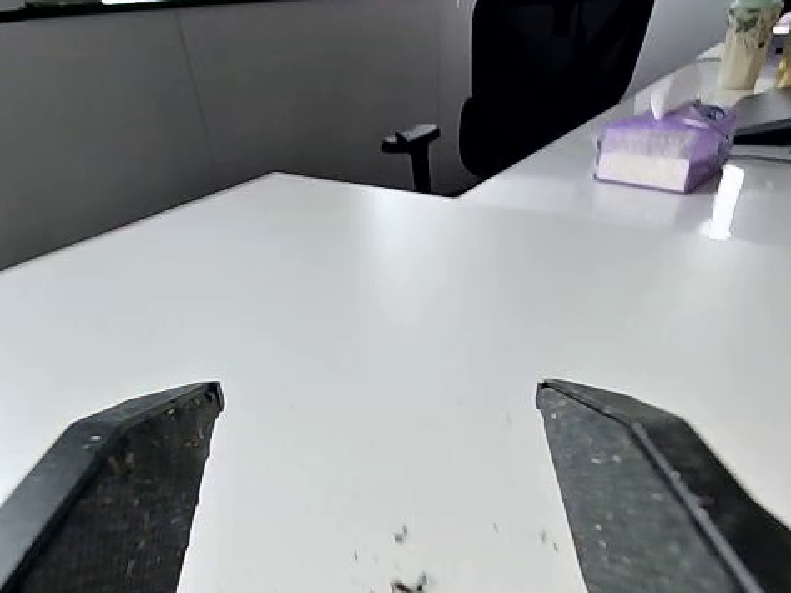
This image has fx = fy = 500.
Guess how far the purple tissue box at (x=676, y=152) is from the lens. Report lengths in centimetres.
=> 50.2
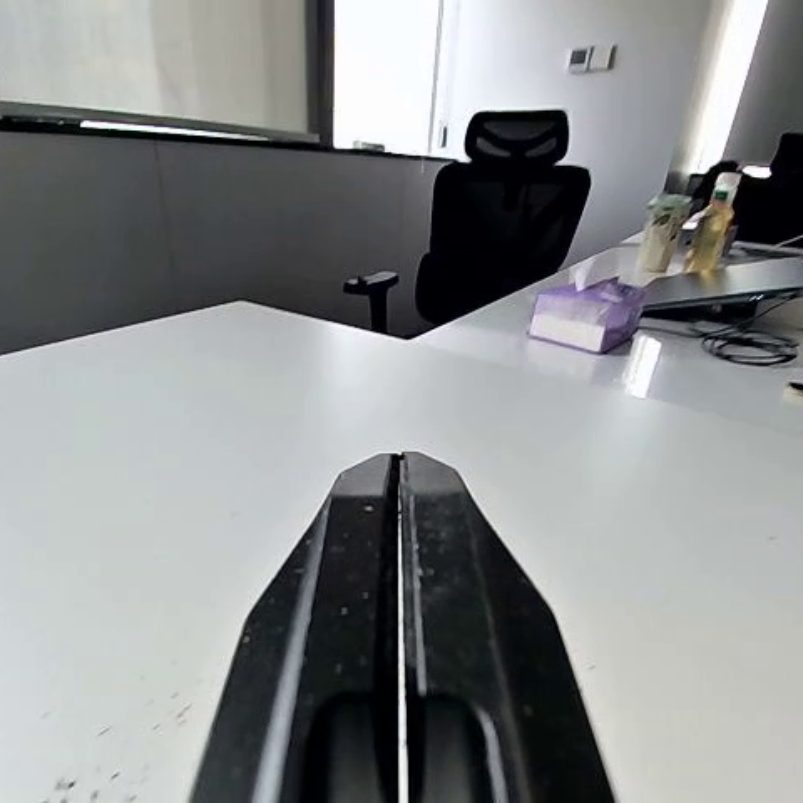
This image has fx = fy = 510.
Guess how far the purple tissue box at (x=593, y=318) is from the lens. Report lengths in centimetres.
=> 59.1
